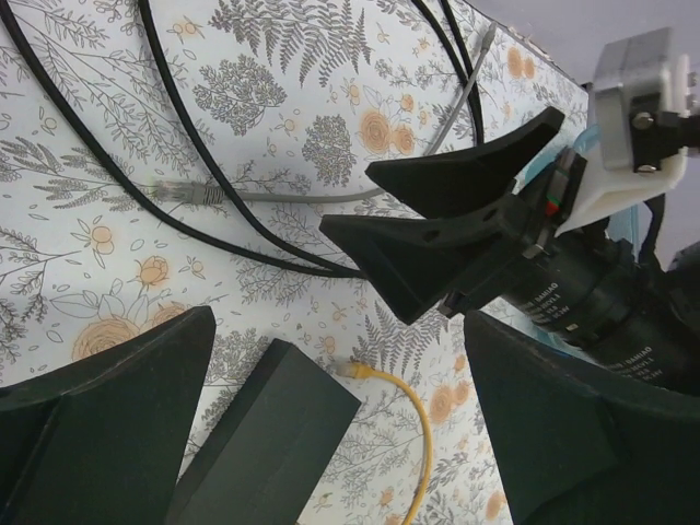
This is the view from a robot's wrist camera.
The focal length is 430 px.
How far back from the lens is point (322, 426)? Give it in metres. Digits only. -> 0.351
If I'm looking through this camera, how far away is point (487, 159)? Give it in metres. Digits only. -> 0.244
Is point (289, 445) more than 0.15 m from where the picture was taken? -> yes
Is it point (499, 98) or point (321, 54) that's farther from the camera? -> point (499, 98)
What is the distance between the camera and point (15, 244)? Give it in metres. Digits only. -> 0.234
Checking: how far is point (462, 46) from my camera right now? Give it in metres. Digits only. -> 0.482
